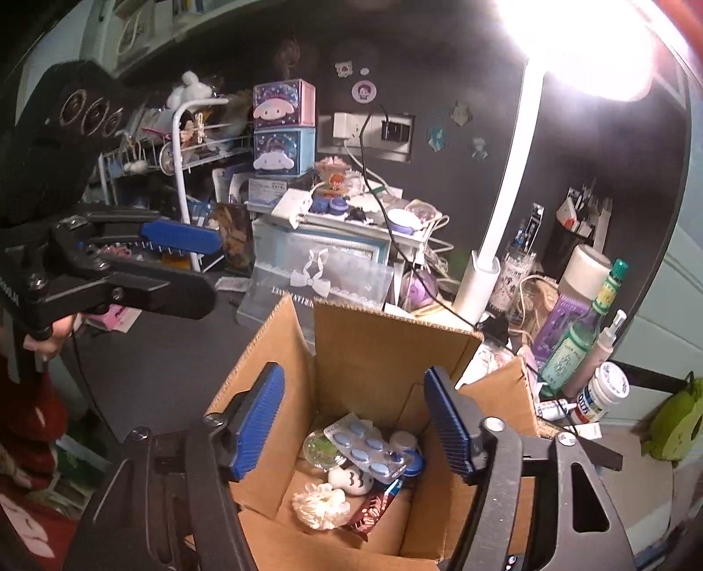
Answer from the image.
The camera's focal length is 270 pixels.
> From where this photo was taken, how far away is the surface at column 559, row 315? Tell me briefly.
0.343 metres or so.
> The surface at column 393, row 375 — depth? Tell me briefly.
Roughly 0.233 metres from the viewpoint.
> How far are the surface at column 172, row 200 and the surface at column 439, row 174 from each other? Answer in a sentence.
My estimate is 0.523 metres.
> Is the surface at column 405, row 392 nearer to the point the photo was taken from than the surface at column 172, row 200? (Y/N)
Y.
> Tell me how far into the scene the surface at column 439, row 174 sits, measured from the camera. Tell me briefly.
About 0.467 metres.
